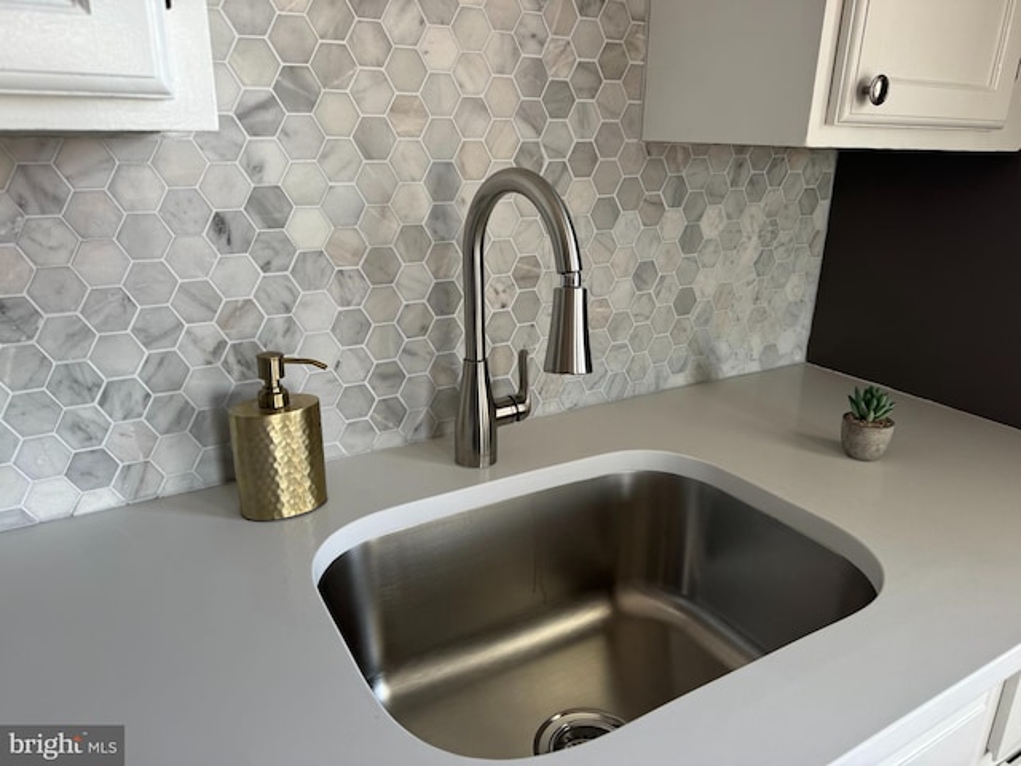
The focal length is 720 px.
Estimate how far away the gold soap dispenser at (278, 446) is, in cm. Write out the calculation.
Endpoints: (278, 351), (278, 520)
Physical span ≈ 20.5 cm
Span in the image = 520 - 351 = 169 px
Depth = focal length * physical span / span in the image = 720 * 20.5 / 169 = 87.3 cm
